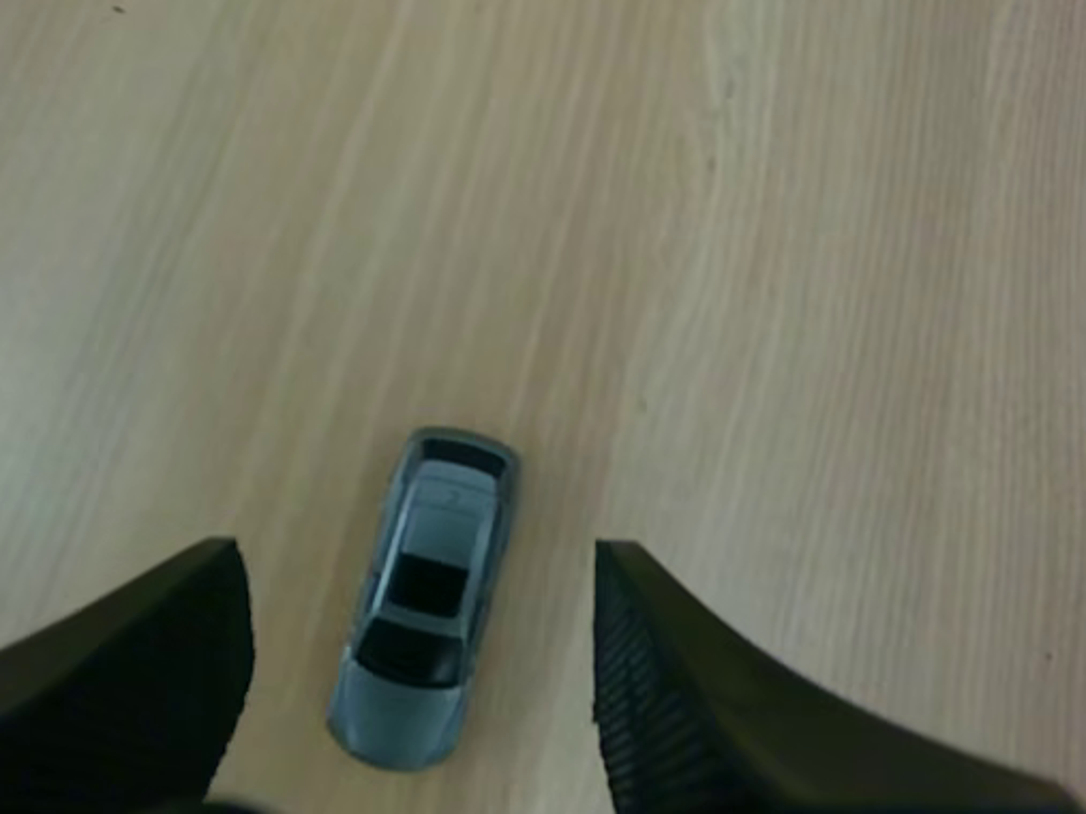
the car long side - 0.067 meters
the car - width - 0.025 meters
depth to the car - 0.160 meters
